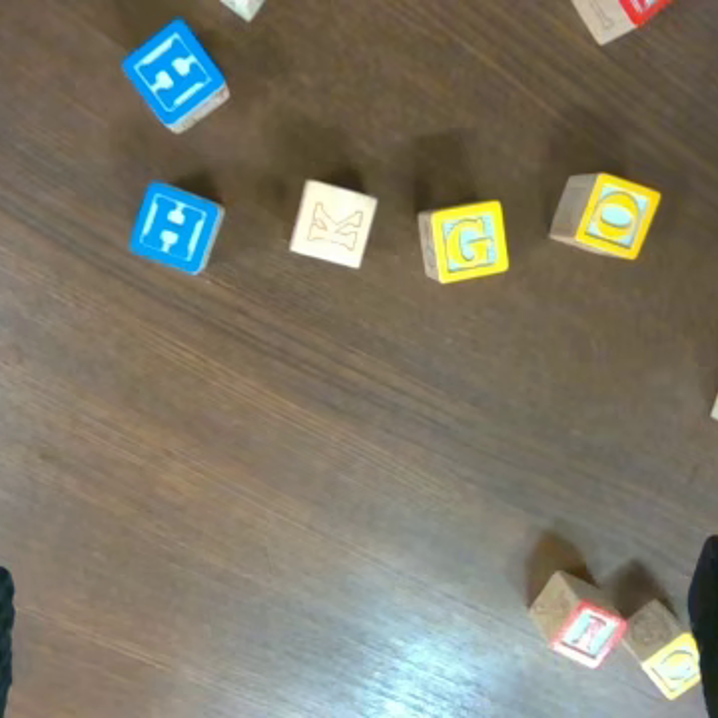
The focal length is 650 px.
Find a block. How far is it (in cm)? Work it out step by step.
Position in the image: (174, 72)
Edges: (146, 99), (206, 56)
Span in pixels = sqrt((206 - 146)^2 + (99 - 56)^2) = 74 px
True span: about 2.9 cm
Distance = focal length * true span / span in pixels = 650 * 2.9 / 74 = 25.5 cm
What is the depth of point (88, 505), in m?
0.322
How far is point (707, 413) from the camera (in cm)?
33.6
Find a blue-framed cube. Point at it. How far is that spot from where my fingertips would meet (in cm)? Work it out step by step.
Where the fingertips would meet: pixel (326, 589), depth: about 9.5 cm
Blue-framed cube: pixel (182, 218), depth: about 26.6 cm
Ahead = object depth - fingertip depth = 26.6 - 9.5 = 17.1 cm
Right of the fingertips: about -6.1 cm
Down from the fingertips: about -9.2 cm
Straight-line distance = sqrt(ahead^2 + right^2 + down^2) = sqrt(17.1^2 + (-6.1)^2 + (-9.2)^2) = 20.4 cm
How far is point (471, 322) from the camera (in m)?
0.316
